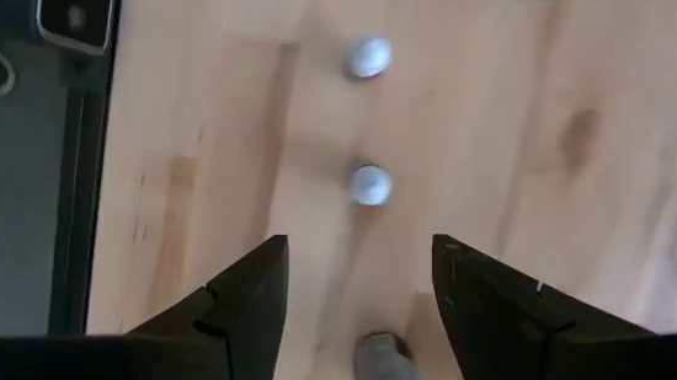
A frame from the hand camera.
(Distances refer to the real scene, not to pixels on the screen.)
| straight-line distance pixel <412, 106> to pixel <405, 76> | 1.6 centimetres. |
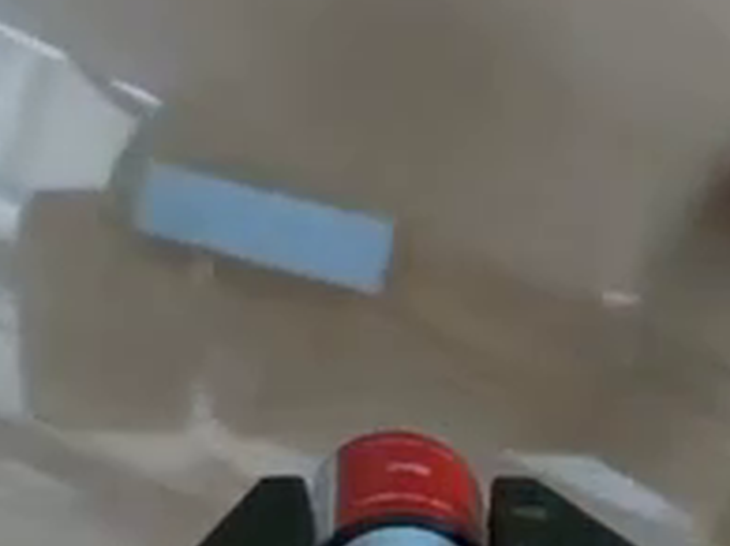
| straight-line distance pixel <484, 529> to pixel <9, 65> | 9.0 centimetres. |
